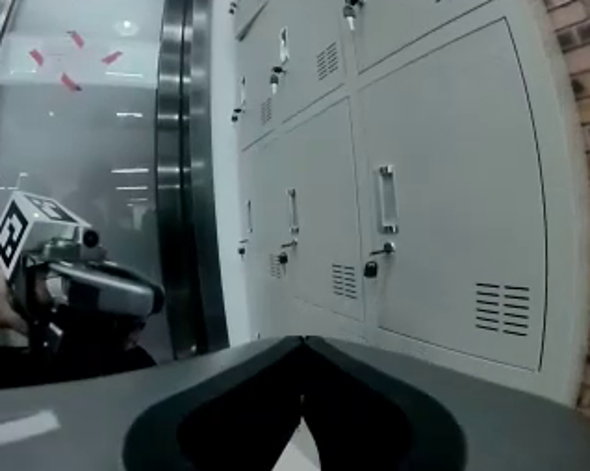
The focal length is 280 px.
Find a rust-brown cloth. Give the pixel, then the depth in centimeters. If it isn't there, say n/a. n/a
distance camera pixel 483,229 30.4 cm.
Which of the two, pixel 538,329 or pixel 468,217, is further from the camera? Pixel 468,217.
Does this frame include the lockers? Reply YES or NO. YES.
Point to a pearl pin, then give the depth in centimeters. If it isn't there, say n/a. n/a
